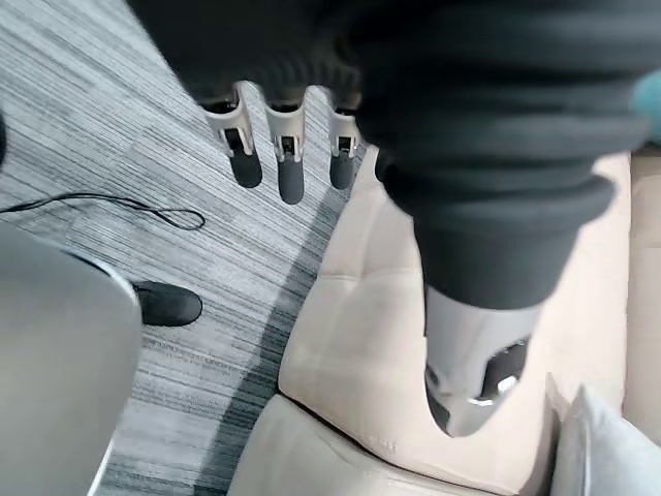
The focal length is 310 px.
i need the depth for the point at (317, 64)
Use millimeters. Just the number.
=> 69
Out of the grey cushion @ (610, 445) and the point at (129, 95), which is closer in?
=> grey cushion @ (610, 445)
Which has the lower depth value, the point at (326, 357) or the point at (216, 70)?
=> point at (216, 70)
